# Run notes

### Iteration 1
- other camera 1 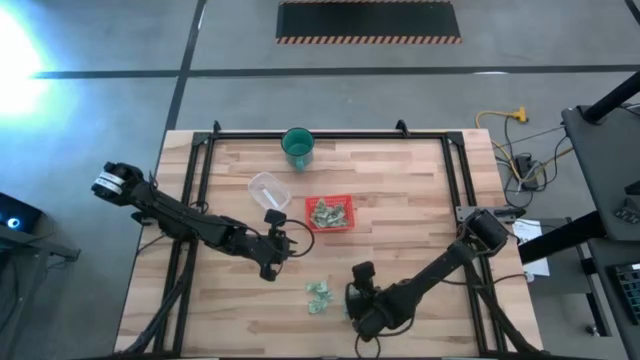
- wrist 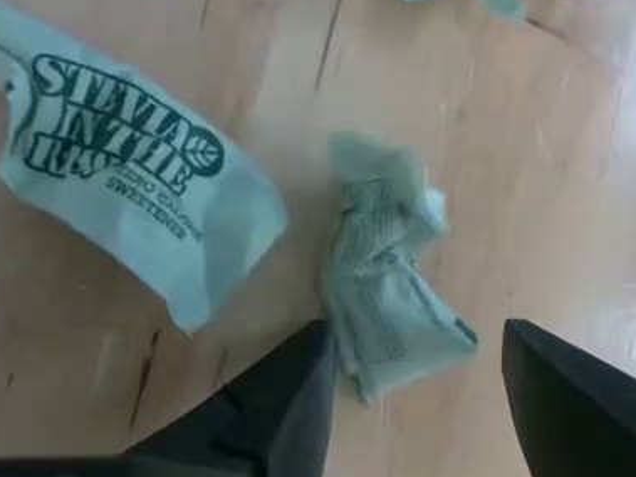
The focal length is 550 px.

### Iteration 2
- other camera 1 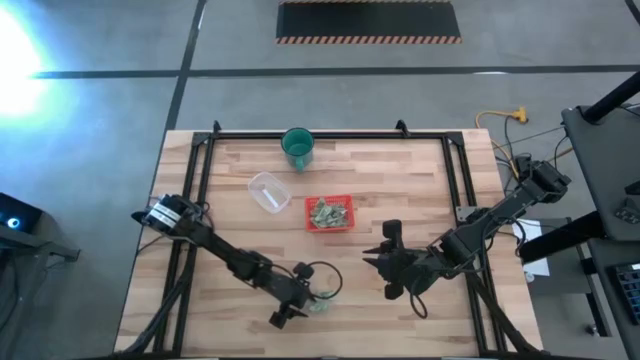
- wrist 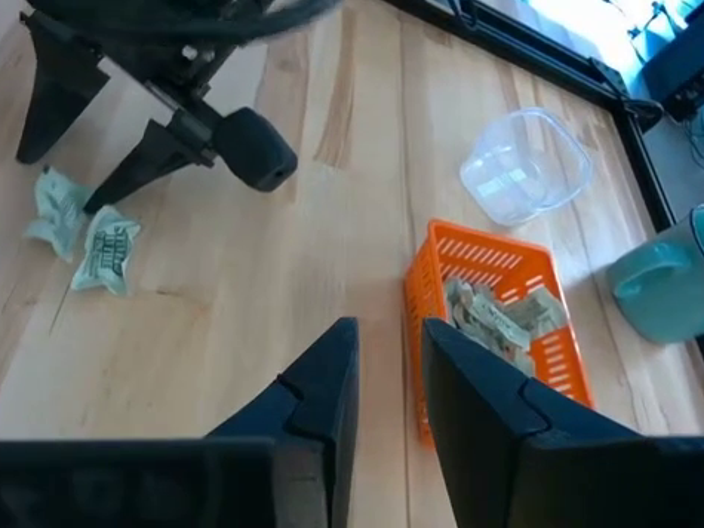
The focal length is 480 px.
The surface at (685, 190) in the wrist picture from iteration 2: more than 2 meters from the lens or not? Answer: Yes.
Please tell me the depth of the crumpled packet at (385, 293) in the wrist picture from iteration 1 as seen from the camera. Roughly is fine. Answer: It's 0.10 meters away.
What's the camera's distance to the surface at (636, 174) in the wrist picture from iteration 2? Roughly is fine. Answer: About 0.62 meters from the camera.
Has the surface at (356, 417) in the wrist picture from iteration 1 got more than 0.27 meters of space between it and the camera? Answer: No.
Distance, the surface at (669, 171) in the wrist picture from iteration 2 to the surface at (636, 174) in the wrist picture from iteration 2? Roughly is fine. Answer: 2.62 meters
